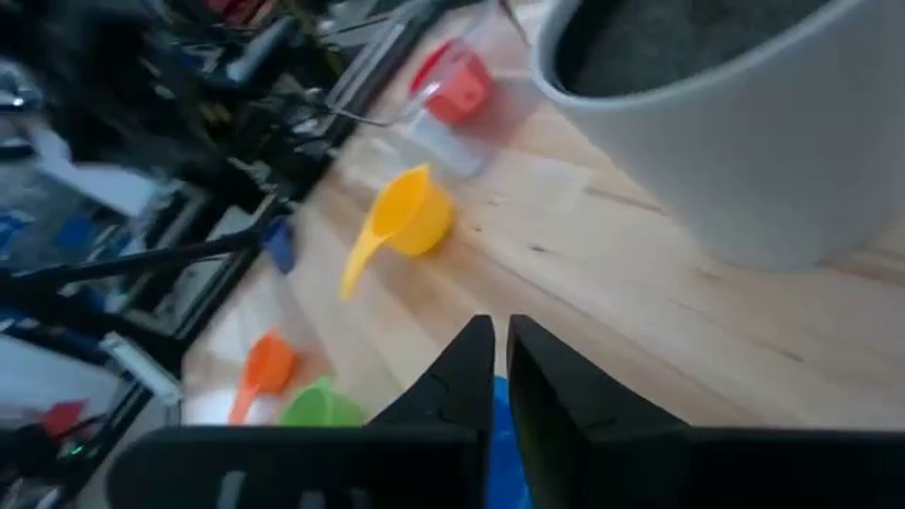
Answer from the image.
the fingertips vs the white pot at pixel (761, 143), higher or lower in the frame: lower
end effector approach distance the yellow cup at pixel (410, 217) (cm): 29
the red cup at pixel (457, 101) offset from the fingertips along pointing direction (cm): 43
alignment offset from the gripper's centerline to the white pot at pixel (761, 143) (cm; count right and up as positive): 9, 4
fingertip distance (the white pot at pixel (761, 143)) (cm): 11
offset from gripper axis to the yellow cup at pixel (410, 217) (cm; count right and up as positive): -5, -5
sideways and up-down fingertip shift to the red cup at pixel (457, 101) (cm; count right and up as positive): -1, 4
